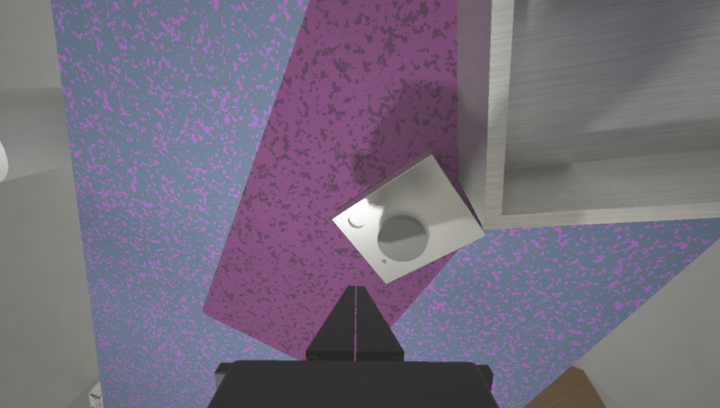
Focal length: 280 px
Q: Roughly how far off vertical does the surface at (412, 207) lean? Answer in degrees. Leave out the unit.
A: 90
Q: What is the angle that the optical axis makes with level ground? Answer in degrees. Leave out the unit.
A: 64
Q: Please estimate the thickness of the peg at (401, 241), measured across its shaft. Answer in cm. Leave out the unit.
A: 4.1
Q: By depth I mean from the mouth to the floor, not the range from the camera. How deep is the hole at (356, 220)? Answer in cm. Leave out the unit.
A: 0.4
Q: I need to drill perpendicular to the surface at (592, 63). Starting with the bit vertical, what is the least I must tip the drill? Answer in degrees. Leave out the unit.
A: 0
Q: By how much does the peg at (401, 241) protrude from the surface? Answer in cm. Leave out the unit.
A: 0.8
